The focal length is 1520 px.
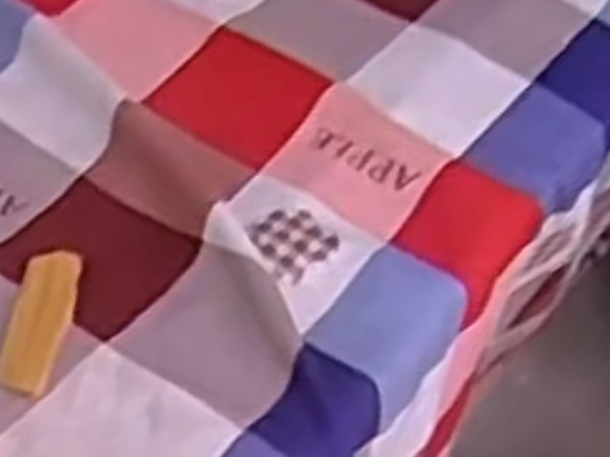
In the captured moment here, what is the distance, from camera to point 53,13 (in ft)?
2.52

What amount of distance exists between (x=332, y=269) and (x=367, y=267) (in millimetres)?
16

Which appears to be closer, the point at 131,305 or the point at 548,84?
the point at 131,305

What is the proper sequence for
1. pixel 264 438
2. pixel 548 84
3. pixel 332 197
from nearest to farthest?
pixel 264 438, pixel 332 197, pixel 548 84

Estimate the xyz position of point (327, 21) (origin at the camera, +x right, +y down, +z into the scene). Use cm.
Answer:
(1.1, -10.8, 80.1)

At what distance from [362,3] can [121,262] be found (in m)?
0.23

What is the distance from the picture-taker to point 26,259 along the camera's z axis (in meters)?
0.65

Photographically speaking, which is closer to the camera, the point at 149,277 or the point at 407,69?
the point at 149,277

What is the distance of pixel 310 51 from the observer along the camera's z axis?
0.79 metres

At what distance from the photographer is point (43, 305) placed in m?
0.64

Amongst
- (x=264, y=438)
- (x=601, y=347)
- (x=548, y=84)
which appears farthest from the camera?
(x=601, y=347)

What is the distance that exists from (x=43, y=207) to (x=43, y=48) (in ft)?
0.34

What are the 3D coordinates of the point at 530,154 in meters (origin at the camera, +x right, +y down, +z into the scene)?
(0.109, -0.036, 0.756)

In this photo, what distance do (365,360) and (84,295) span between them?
0.12 m

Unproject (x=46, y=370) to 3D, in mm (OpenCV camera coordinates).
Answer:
(-105, 58, 611)

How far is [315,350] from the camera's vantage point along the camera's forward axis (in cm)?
63.9

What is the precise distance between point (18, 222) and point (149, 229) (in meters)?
0.06

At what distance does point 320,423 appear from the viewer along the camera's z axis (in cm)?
62.0

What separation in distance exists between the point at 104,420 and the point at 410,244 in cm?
17.1

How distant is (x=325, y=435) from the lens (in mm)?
619

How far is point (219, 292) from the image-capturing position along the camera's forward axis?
2.134 feet

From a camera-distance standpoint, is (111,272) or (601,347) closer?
(111,272)

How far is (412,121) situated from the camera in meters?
0.75
